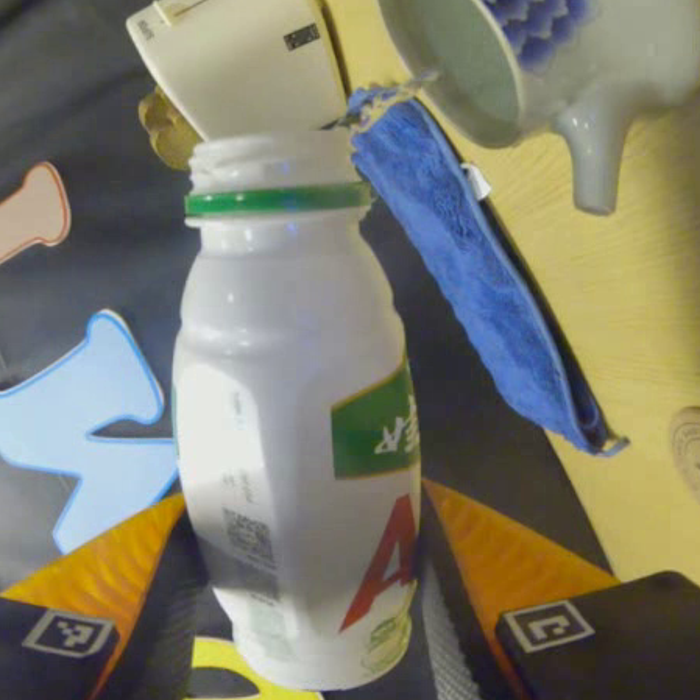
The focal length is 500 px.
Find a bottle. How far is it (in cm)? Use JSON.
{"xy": [292, 387], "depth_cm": 9.1}
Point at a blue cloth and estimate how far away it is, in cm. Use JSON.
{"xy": [403, 156], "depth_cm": 39.8}
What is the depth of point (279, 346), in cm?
9.3
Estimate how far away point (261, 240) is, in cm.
9.6
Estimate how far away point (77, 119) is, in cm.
65.2
